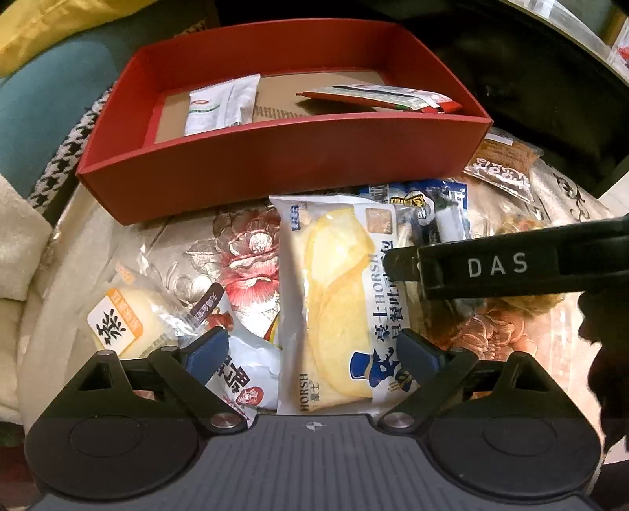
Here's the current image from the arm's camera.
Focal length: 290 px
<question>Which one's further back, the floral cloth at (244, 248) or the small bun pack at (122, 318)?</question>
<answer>The floral cloth.</answer>
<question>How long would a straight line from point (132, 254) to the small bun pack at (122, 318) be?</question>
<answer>7.4cm.</answer>
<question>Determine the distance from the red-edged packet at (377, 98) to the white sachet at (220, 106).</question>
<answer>12.1cm.</answer>
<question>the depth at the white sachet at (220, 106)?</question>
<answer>20.2cm.</answer>
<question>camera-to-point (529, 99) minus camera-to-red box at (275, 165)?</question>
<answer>5.7cm.</answer>
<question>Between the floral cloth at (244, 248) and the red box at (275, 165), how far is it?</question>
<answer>6.0cm.</answer>
